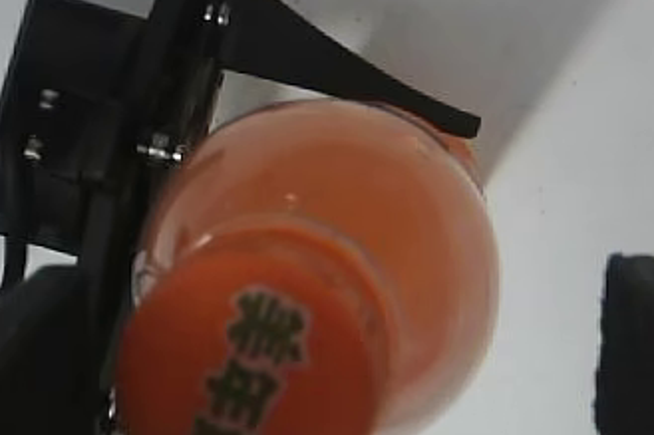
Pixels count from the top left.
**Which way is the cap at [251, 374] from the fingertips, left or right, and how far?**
Left 0.010 m

